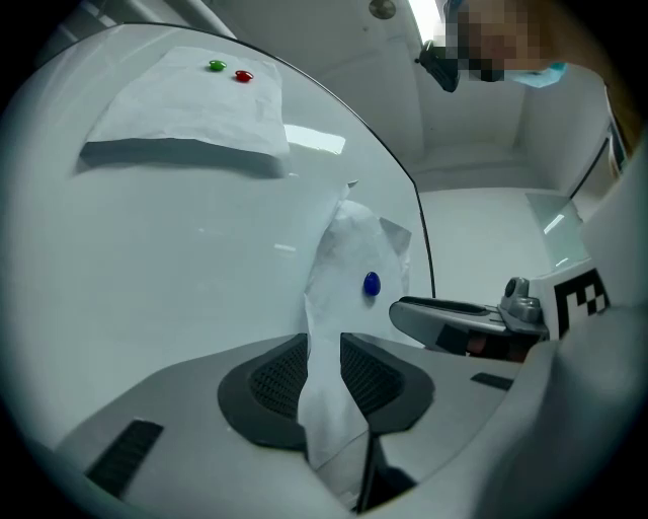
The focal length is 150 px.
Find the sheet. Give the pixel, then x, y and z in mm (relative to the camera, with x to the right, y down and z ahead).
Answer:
(339, 264), at (15, 6, 159)

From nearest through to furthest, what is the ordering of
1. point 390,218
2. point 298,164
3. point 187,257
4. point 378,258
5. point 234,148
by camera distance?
point 187,257, point 234,148, point 298,164, point 378,258, point 390,218

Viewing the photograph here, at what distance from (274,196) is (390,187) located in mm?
300

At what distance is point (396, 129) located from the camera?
149.2cm

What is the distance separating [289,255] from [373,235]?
0.134 m

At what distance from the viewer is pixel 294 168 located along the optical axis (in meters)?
0.152

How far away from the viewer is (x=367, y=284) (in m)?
0.178

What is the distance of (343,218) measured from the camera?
180 millimetres

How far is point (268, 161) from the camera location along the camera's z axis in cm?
13.3

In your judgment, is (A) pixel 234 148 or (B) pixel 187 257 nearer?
(B) pixel 187 257

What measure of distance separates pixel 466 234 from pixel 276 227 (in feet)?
5.364

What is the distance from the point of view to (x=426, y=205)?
4.686 feet

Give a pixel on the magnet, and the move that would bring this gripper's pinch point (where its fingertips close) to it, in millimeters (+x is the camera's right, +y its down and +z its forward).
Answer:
(372, 285), offset (48, -21, 69)

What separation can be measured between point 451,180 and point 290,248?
216.4 cm

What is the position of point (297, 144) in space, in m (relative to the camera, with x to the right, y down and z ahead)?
(-0.035, -0.143, 0.164)

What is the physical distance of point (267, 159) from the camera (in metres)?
0.133

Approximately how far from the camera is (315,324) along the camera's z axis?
0.125 m

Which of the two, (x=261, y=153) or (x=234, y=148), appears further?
(x=261, y=153)

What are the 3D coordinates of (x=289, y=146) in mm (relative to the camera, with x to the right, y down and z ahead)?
(-39, -122, 141)
